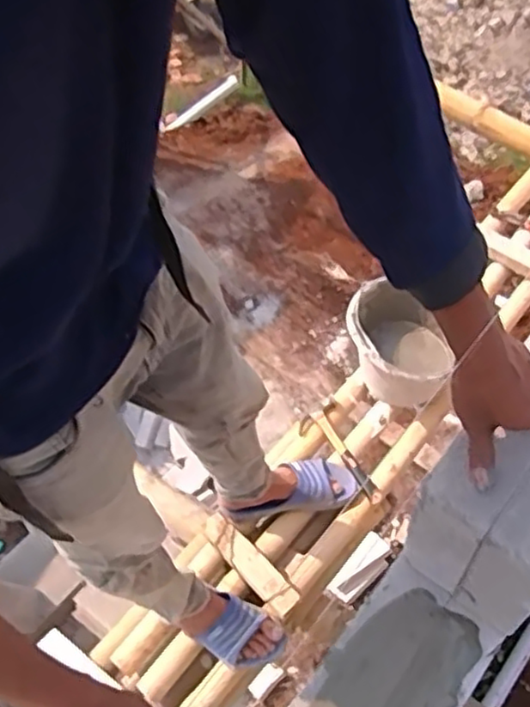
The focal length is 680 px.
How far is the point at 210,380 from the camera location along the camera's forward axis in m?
0.850

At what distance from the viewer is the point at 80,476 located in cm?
65.1

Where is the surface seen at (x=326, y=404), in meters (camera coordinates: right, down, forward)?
(0.145, 0.124, 1.547)

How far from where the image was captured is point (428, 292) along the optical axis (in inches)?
19.23

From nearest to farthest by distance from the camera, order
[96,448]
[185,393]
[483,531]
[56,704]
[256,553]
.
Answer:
[56,704] → [483,531] → [96,448] → [185,393] → [256,553]

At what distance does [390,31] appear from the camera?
374 mm

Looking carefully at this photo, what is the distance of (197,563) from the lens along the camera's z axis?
138.0 cm

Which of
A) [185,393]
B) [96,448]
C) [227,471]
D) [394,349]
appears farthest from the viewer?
[394,349]

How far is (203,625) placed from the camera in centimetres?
126.0

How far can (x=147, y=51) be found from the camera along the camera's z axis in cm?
36.7

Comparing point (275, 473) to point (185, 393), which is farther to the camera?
point (275, 473)

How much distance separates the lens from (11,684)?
49.5 cm

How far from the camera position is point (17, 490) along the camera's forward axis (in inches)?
23.16

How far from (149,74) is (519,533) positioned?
444 millimetres

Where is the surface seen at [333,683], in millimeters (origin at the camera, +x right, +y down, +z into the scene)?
(73, 357, 684)

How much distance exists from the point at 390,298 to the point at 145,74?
4.273 ft

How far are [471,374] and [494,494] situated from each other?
13.2cm

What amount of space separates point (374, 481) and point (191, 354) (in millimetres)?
755

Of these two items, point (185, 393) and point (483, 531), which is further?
point (185, 393)

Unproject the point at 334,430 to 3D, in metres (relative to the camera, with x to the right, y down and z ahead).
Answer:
(0.159, 0.181, 1.508)

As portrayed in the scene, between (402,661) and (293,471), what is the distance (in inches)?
28.79

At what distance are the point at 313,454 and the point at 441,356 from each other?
38.0 cm

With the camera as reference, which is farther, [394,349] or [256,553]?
[394,349]
